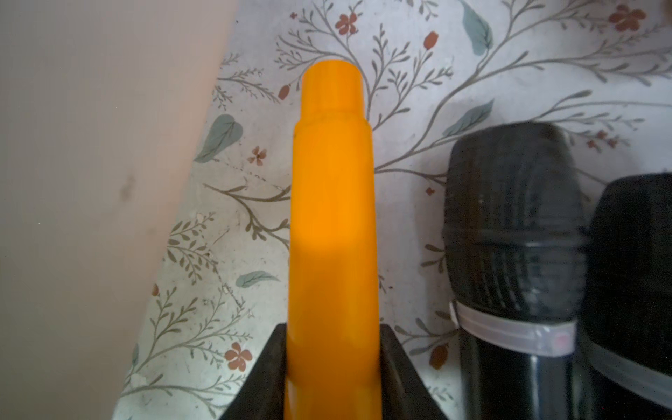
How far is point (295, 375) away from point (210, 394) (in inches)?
3.40

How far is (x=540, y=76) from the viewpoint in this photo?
11.9 centimetres

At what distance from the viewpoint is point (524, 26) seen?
0.122 m

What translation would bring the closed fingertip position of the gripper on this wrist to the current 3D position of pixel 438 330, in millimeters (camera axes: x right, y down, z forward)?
(50, 6, 19)

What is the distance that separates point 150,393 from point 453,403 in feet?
0.524

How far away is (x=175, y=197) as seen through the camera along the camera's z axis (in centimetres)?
13.9

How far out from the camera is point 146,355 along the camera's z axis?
0.133 metres

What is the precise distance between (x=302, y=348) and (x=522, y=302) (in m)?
0.071

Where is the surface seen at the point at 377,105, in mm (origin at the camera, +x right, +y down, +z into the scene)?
(24, -51, 129)

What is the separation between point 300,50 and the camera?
0.138m

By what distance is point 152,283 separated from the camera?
13.6 cm

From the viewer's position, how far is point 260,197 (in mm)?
133

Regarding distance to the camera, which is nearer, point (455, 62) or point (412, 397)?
point (412, 397)

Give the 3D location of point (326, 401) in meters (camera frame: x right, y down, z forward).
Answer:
(-0.002, 0.055, 0.070)

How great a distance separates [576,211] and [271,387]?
0.107m

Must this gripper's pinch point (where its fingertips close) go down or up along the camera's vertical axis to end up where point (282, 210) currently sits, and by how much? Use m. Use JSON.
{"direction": "up", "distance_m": 0.048}

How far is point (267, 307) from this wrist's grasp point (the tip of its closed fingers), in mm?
47

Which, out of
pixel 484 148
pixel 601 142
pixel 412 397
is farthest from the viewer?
pixel 601 142

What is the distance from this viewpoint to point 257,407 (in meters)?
0.060

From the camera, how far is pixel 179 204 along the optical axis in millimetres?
139

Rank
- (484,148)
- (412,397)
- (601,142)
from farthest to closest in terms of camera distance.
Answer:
(601,142), (484,148), (412,397)

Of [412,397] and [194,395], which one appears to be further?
[194,395]

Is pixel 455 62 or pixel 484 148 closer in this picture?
pixel 484 148

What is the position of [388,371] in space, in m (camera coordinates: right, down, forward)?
(0.018, 0.050, 0.075)

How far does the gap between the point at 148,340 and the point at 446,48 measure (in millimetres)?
224

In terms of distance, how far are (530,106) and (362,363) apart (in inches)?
5.39

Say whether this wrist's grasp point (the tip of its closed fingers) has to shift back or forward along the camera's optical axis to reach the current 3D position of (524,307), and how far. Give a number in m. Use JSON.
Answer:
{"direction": "back", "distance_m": 0.020}
